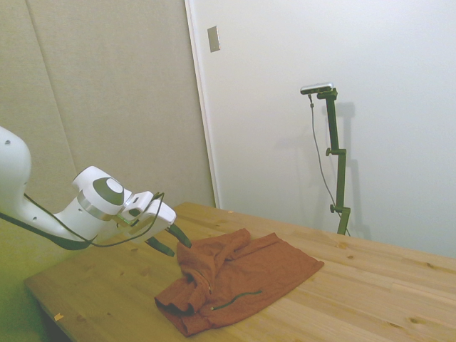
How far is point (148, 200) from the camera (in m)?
0.75
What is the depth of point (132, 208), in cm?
73.8
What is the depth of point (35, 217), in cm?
56.2
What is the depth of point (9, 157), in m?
0.46
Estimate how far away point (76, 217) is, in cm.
63.7
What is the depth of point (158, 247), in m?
0.86
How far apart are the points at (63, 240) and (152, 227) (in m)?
0.22
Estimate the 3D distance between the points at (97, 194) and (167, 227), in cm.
21.8
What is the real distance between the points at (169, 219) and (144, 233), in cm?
11.9
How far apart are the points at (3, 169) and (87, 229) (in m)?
0.24
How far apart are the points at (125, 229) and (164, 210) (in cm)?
16.3
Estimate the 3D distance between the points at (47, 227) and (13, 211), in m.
0.08
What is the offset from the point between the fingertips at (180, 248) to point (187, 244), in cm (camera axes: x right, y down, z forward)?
2.5, -2.1, -3.7
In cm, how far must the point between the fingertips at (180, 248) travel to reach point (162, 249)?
5.6
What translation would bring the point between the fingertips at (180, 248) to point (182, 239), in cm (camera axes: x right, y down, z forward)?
1.2, -3.7, -4.6
